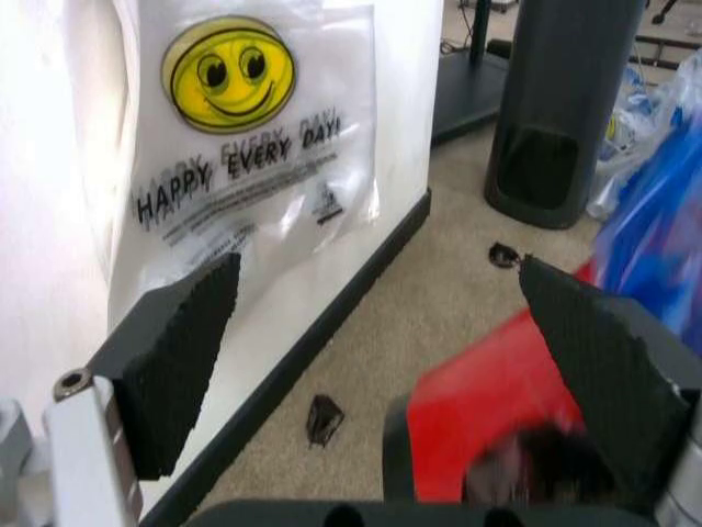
<question>From the point at column 53, row 202, how far is the point at column 31, row 169 (inches)?</question>
<answer>0.8 inches.</answer>
<question>I want the one farther from the camera, the point at column 493, row 176 or the point at column 682, row 374.
Options: the point at column 682, row 374 | the point at column 493, row 176</question>
<answer>the point at column 493, row 176</answer>
<question>How far into the scene is the point at column 149, row 201, counting from the camera?
Options: 69.2 inches | 20.6 inches | 37.7 inches | 11.2 inches</question>
<answer>11.2 inches</answer>
<question>Estimate how far the point at column 532, row 203 lies from the point at column 682, row 374 in the physical scene.
Options: 71.7 inches | 32.7 inches | 345.2 inches | 157.4 inches</question>
<answer>32.7 inches</answer>
<question>Tell me how far into the scene the point at column 532, row 203 sits, measured from the camera.
Options: 19.0 inches | 32.3 inches</question>
<answer>32.3 inches</answer>
<question>How far from the camera would you say the point at column 53, row 202 is?
Options: 9.7 inches | 5.8 inches</question>
<answer>9.7 inches</answer>
<question>From the camera's point of view, which is nearer: the point at column 339, row 181 or the point at column 31, row 169?
Options: the point at column 339, row 181 | the point at column 31, row 169</question>
<answer>the point at column 31, row 169</answer>
<question>Next, the distance between the point at column 493, row 176 and the point at column 149, row 201.
Options: 108.1 inches | 31.1 inches | 58.0 inches | 16.7 inches</question>
<answer>31.1 inches</answer>
